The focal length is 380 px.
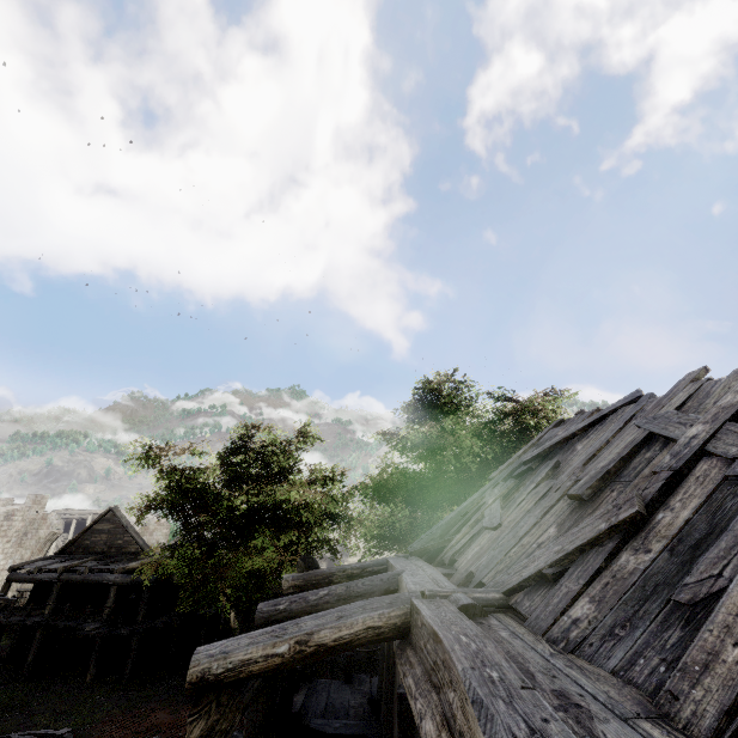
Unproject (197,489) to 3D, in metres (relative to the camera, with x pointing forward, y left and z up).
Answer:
(14.92, 6.70, -4.77)

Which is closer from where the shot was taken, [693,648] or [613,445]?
[693,648]

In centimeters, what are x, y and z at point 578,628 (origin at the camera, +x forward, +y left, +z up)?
(303, -167, -208)

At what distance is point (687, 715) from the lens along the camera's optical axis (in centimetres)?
192

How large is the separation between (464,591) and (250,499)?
450 inches

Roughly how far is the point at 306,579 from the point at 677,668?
728cm

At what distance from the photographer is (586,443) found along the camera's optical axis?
21.9ft

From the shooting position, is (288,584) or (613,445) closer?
(613,445)

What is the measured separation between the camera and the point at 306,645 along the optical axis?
3977 millimetres

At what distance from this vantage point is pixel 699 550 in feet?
9.21

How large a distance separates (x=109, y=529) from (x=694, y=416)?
31.8 meters

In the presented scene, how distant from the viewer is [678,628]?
2.40m

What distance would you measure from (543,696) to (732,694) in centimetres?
89

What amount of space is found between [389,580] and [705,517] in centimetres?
458

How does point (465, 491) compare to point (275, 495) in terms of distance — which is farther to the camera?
point (465, 491)

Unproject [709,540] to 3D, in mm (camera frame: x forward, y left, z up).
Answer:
(2818, -2526, -1275)

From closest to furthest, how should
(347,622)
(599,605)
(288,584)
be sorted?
(599,605), (347,622), (288,584)

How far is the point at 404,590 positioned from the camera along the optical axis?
16.2ft

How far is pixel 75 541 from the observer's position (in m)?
26.3

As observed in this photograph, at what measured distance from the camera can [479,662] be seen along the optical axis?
8.29 feet

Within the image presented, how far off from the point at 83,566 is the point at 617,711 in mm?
29976

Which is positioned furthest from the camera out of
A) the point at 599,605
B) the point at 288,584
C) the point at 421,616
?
the point at 288,584

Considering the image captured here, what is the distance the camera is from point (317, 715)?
790cm
